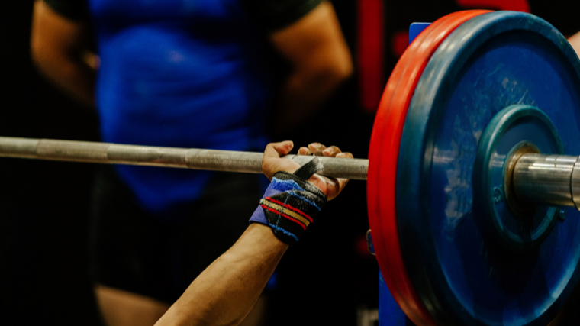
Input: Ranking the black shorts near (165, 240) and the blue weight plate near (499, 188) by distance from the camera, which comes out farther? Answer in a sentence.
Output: That's the black shorts.
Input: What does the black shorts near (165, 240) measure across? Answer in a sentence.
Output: That'd be about 0.40 meters.
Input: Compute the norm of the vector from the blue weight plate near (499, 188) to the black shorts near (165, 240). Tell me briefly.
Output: Estimated: 0.85 meters.
